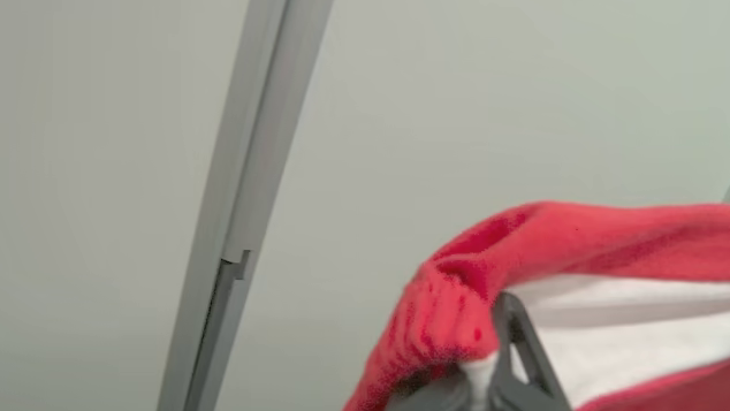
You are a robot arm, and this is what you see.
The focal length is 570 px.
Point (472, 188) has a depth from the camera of 67 centimetres.
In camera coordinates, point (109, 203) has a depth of 47 centimetres.
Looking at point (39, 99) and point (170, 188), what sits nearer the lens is point (39, 99).
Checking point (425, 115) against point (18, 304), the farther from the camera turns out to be point (425, 115).
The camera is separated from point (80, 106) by 42 centimetres.
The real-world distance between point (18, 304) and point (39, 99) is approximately 16 centimetres.
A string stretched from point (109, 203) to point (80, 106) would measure 8 centimetres.
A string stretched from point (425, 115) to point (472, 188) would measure 13 centimetres.
